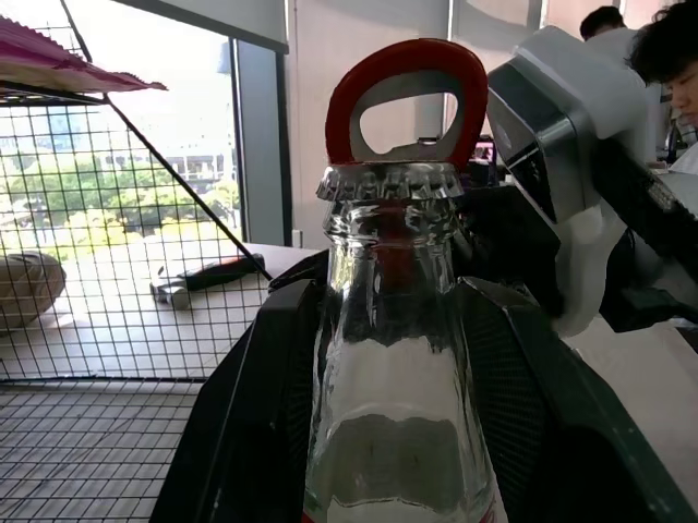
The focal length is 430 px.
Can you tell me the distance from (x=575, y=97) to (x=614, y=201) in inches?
1.28

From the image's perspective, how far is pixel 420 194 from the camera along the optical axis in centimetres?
8.1

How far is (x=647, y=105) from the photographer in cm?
11.5

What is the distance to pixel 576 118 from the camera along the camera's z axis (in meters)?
0.12

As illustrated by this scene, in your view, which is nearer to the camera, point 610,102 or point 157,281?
point 610,102

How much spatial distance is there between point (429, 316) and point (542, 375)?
0.03 meters

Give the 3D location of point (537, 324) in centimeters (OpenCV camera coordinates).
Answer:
(3.2, 1.0, 7.3)

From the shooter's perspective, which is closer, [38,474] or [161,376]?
[38,474]

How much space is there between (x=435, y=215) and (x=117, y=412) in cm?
28.9

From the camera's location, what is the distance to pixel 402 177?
0.08m

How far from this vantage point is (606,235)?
0.14 meters

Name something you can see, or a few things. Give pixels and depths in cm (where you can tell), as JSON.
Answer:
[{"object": "crimped metal cap", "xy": [389, 181], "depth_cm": 7.8}, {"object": "person", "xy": [665, 56]}]

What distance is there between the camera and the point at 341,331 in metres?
0.09

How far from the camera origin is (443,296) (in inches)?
3.62

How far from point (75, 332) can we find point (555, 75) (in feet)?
1.46

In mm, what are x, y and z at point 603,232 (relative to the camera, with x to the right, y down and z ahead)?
(82, -10, 139)

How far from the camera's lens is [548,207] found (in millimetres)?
140

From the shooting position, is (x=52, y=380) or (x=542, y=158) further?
(x=52, y=380)
